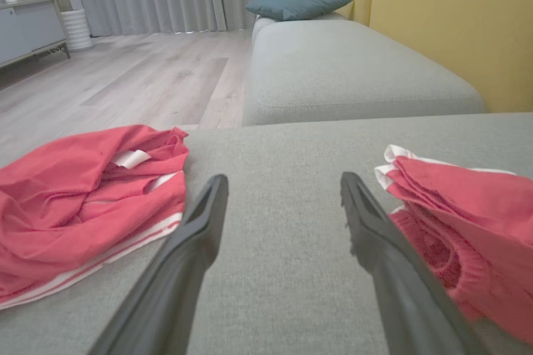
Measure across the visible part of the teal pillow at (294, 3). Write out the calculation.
Physical span ≈ 64.6 cm
Edge pixels: (246, 6), (352, 0)
Span in pixels = √((352 − 246)² + (6 − 0)²) = 106 px
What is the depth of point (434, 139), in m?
0.385
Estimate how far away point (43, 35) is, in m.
2.256
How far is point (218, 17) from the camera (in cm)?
345.1
